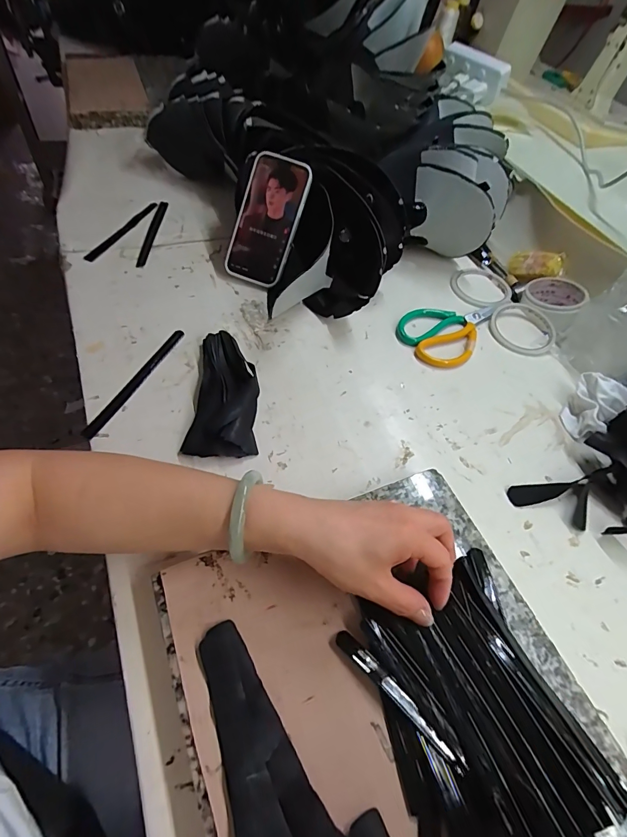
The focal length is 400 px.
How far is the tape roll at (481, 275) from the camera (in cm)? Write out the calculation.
Edge pixels: (453, 274), (509, 302)
Physical size across the line of sight ≈ 9.8 cm
Size in pixels = √((509 - 453)² + (302 - 274)²) = 63 px
Depth = focal length · physical size / size in pixels = 400 · 9.8 / 63 = 62.2 cm
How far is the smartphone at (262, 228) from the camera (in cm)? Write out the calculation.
Edge pixels: (287, 157), (247, 282)
Physical size across the line of sight ≈ 18.1 cm
Size in pixels = √((287 - 247)² + (282 - 157)²) = 131 px
Depth = focal length · physical size / size in pixels = 400 · 18.1 / 131 = 55.3 cm
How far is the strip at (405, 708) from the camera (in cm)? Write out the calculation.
Edge pixels: (338, 633), (467, 770)
Physical size across the line of sight ≈ 13.4 cm
Size in pixels = √((467 - 338)² + (770 - 633)²) = 188 px
Depth = focal length · physical size / size in pixels = 400 · 13.4 / 188 = 28.5 cm
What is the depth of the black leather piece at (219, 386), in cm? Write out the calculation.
Edge pixels: (222, 330), (218, 457)
Physical size across the line of sight ≈ 14.3 cm
Size in pixels = √((222 - 218)² + (457 - 330)²) = 127 px
Depth = focal length · physical size / size in pixels = 400 · 14.3 / 127 = 45.0 cm
